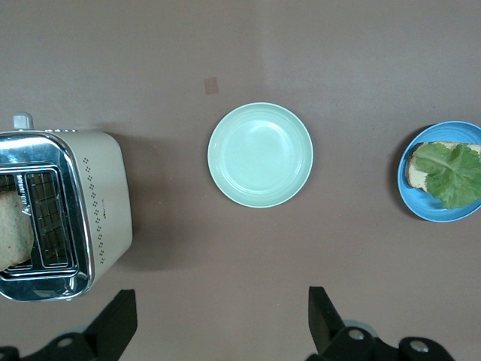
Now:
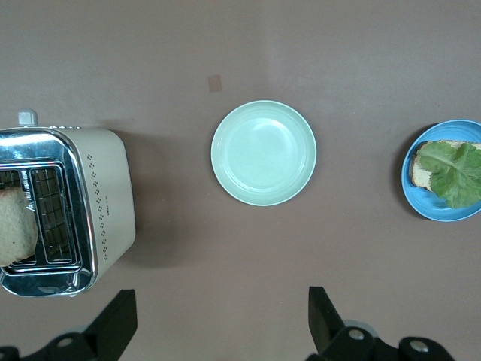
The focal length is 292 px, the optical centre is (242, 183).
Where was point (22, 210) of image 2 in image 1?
[17, 214]
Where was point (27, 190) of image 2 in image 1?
[22, 194]
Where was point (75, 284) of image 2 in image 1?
[72, 288]
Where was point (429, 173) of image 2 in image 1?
[425, 174]
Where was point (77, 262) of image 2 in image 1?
[73, 266]
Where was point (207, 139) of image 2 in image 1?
[203, 141]
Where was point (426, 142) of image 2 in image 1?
[422, 143]
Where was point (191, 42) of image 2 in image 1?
[187, 45]
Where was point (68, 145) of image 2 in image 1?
[63, 148]
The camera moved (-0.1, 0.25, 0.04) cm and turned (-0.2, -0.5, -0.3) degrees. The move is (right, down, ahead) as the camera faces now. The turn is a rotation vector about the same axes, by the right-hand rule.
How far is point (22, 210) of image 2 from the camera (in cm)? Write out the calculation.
In image 1: (17, 214)
Lens distortion: small
Corrected for the turn = (17, 214) rotated by (0.2, 0.5, 0.3) degrees = (21, 212)
Disparity in y = 212 - 210 = 2 px, too small to triangulate
Depth by eye: about 40.8 cm
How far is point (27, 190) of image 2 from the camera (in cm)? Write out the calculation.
In image 1: (22, 194)
Lens distortion: small
Corrected for the turn = (22, 194) rotated by (0.2, 0.5, 0.3) degrees = (26, 192)
Disparity in y = 192 - 190 = 2 px, too small to triangulate
Depth by eye: about 40.0 cm
